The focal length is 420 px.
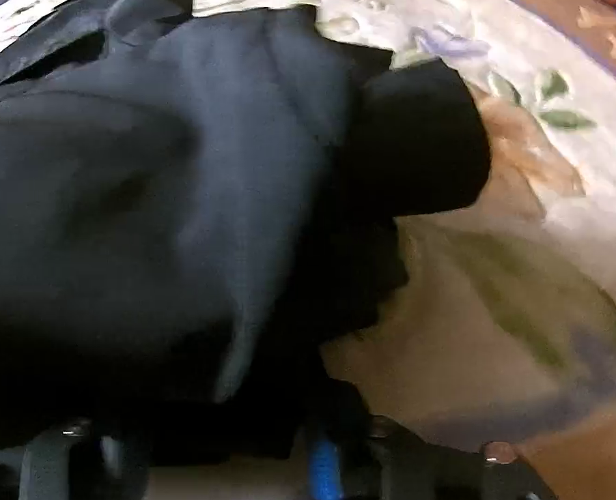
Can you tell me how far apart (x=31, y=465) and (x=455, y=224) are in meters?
0.20

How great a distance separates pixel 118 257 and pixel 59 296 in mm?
15

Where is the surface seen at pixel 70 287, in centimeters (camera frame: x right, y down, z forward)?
(-4.8, 0.8, 7.6)

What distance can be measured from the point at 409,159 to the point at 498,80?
0.889 ft

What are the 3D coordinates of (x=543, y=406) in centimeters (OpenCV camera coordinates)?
(9.6, 6.0, 14.0)

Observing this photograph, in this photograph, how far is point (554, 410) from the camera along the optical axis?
13.8 cm

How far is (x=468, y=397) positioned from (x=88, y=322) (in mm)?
133

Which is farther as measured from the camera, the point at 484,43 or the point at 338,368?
the point at 484,43

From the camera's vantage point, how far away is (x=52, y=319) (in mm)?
73

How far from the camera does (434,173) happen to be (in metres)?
0.11

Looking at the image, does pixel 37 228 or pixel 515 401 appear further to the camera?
pixel 515 401

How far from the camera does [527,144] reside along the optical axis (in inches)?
10.21

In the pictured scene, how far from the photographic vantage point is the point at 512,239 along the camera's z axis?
20.1 centimetres

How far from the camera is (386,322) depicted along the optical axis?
0.17 meters

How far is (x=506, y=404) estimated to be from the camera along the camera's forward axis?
0.14 meters

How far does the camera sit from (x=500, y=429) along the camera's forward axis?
0.14 m

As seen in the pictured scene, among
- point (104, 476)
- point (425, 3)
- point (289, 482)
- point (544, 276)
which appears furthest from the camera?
point (425, 3)

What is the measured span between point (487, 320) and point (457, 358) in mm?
25

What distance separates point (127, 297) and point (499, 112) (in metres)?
0.30

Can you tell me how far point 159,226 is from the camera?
88 millimetres

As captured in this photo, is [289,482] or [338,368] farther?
[338,368]

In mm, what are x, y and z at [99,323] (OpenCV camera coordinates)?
(-41, 15, 75)

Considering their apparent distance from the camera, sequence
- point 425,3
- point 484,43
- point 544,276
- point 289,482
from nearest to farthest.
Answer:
point 289,482, point 544,276, point 484,43, point 425,3
